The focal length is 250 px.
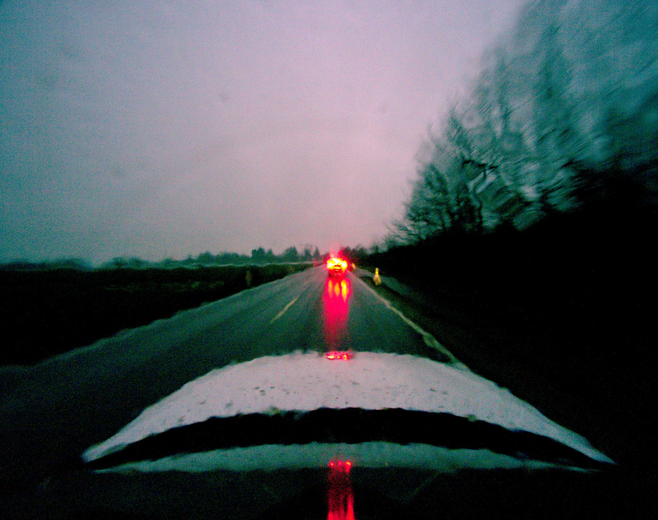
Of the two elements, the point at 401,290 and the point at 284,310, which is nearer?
the point at 284,310

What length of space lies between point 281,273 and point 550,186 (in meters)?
29.5

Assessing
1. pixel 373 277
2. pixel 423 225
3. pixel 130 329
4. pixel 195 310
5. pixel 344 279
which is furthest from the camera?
pixel 344 279

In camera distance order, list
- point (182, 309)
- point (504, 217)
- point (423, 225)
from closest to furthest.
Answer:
1. point (182, 309)
2. point (504, 217)
3. point (423, 225)

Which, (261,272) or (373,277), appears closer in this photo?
(373,277)

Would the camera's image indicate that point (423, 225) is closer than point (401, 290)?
No

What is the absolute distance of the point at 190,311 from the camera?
839 cm

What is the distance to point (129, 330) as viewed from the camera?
6.52 metres

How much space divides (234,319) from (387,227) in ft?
89.8

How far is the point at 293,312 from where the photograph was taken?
7.57 meters

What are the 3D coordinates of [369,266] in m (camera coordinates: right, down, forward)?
(2.39, 0.52, 16.43)

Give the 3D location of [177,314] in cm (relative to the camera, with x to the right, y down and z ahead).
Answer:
(-538, 189, 845)

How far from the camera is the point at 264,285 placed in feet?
56.2

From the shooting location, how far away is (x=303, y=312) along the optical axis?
283 inches

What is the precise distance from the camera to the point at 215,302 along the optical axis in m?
10.2

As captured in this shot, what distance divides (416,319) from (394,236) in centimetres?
2544

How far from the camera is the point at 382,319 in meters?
6.25

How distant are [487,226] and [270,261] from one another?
89.9ft

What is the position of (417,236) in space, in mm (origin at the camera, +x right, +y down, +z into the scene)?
(10807, -2773, 31503)

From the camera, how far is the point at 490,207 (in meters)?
13.8

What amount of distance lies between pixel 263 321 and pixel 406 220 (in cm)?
1946

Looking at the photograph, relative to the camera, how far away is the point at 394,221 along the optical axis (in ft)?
105

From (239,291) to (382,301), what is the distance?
29.9 feet
